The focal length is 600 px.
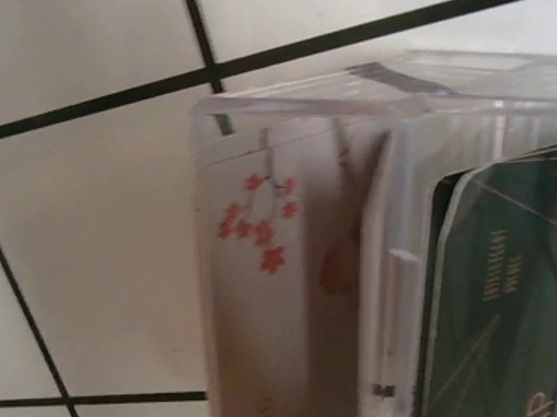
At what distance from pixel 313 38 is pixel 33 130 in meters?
0.094

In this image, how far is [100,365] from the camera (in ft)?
0.699

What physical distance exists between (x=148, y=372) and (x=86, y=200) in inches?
2.47

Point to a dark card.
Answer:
[512,315]

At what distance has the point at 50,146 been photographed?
18.7 cm

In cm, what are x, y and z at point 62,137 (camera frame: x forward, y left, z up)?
(18.5, 6.4, 2.1)

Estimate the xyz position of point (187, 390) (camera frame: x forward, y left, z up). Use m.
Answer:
(0.203, 0.031, -0.062)

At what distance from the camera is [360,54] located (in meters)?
0.144

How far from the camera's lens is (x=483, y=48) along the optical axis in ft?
0.438

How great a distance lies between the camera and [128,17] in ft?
0.535

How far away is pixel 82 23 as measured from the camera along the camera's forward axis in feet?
0.554

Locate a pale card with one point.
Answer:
[271,315]

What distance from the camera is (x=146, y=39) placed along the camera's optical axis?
6.44 inches

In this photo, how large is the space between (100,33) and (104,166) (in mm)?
38

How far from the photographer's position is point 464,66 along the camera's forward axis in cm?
13.2

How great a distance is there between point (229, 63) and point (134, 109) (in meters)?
0.033
